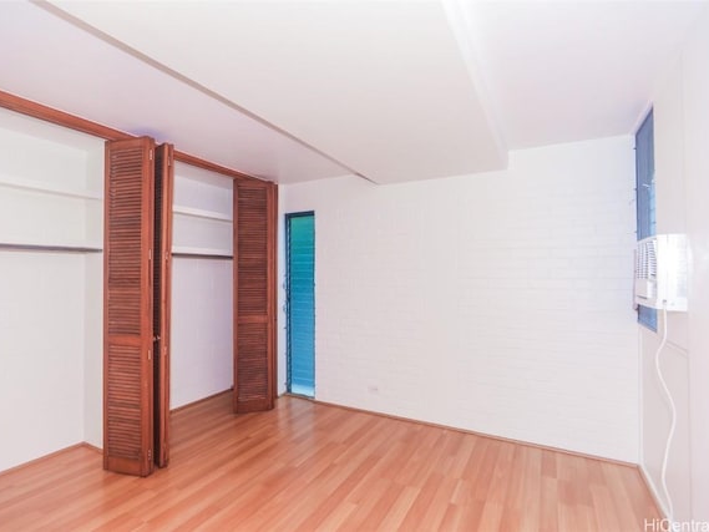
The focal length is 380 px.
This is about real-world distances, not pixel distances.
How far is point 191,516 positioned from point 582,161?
12.3 feet

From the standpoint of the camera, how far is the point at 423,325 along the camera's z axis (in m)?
3.70

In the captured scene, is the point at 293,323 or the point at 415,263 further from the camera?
the point at 293,323

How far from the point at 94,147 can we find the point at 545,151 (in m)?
3.68

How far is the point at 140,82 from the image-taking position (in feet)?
6.86

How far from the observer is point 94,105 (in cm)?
234

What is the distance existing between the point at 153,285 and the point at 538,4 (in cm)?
281

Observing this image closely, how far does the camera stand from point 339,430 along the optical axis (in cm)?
352

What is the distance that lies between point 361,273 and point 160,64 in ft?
8.82

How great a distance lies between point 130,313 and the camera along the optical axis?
2.71 meters

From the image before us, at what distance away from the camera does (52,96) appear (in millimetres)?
2212

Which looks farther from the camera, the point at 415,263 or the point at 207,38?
the point at 415,263

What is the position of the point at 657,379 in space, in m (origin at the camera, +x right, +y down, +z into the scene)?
(1.90, 0.71, 2.42)

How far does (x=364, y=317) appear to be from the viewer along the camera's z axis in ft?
13.2

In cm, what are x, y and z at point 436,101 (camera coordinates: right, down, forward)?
(44, -89, 205)

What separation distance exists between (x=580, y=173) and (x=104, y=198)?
373 cm

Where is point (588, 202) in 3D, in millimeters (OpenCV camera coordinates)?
(1860, -505, 3046)

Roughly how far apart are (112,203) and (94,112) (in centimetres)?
63

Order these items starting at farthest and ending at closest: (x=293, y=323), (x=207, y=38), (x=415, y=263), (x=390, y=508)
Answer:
(x=293, y=323) → (x=415, y=263) → (x=390, y=508) → (x=207, y=38)

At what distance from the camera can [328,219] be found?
425 cm

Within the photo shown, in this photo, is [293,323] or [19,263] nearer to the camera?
[19,263]

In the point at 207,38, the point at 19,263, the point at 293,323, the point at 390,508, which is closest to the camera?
the point at 207,38

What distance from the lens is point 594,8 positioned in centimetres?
156
